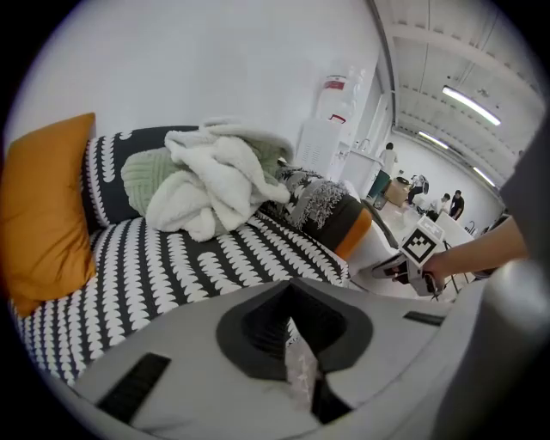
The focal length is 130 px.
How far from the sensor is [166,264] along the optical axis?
0.218 m

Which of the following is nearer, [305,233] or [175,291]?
[175,291]

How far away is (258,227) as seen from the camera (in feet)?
1.253

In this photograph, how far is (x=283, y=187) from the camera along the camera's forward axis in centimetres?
37.3

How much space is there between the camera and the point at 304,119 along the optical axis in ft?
2.440

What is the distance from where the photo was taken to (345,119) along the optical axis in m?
0.649

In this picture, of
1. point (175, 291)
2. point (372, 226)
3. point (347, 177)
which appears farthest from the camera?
point (347, 177)

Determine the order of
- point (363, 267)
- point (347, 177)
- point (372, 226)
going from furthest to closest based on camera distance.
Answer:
point (347, 177), point (363, 267), point (372, 226)

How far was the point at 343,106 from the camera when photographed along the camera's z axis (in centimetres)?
60.7

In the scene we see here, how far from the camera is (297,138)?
2.655ft

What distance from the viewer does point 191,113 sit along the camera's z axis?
0.369 meters

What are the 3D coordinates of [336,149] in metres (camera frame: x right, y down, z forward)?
(0.324, -0.398, 0.680)

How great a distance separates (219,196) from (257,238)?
15.0cm

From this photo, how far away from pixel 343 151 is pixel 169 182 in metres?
0.902

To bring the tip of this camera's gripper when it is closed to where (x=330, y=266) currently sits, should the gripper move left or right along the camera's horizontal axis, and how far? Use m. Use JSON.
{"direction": "right", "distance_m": 0.119}

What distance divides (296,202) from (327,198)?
0.300ft

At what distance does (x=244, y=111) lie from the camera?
0.510 metres

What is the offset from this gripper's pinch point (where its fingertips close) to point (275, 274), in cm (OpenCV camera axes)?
(-2.1, 7.7, 16.6)

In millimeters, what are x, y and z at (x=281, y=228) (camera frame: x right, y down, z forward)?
(1, 35, 390)

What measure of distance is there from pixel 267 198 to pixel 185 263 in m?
0.275

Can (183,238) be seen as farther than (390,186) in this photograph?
No

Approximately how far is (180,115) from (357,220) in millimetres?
716

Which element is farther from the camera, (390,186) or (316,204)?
(390,186)

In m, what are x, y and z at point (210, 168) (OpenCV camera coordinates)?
(-0.161, -0.112, 0.266)

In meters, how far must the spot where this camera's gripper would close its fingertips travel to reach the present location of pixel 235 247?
0.239

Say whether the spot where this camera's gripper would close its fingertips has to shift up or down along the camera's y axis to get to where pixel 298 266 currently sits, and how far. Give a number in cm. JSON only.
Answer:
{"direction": "down", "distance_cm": 6.9}

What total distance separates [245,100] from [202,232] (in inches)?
24.29
